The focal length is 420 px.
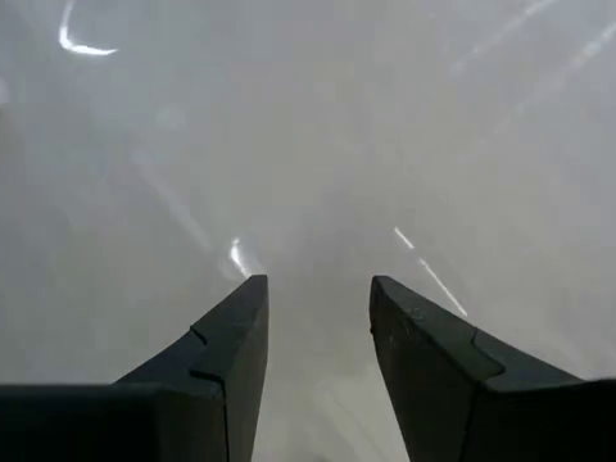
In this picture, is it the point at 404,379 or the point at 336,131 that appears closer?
the point at 404,379

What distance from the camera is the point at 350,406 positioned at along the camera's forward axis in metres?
0.183

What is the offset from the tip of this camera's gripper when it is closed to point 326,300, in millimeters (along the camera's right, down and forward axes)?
(2, 13, 77)

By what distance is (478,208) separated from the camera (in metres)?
0.190

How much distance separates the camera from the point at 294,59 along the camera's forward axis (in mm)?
194

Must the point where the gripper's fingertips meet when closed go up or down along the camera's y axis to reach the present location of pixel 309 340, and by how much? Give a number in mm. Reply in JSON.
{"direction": "down", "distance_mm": 30}

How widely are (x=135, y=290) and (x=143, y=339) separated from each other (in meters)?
0.022

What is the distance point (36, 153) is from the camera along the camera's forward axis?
0.189m

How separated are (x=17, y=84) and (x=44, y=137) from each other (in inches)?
1.18

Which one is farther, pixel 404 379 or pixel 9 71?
pixel 9 71

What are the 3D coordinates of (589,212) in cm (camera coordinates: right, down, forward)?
(12.6, -0.8, 19.0)

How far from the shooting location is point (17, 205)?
0.187 m

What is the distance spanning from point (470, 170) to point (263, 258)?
0.101 metres

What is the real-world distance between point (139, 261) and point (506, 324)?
0.166m

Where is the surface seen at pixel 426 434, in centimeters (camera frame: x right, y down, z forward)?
(2.2, 3.8, 7.8)

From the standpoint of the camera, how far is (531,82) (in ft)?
0.637

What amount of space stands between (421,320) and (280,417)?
0.411ft

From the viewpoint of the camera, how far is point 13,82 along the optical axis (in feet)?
0.627

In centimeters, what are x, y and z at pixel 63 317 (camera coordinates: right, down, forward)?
(-11.1, 3.9, 18.4)

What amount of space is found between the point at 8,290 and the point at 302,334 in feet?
0.447

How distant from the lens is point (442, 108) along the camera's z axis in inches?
7.59

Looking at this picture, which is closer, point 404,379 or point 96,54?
point 404,379

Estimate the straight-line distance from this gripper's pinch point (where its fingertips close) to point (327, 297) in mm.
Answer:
78

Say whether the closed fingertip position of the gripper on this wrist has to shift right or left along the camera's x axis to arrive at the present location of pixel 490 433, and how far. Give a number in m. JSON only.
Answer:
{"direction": "right", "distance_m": 0.019}

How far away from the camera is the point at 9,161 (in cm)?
18.8
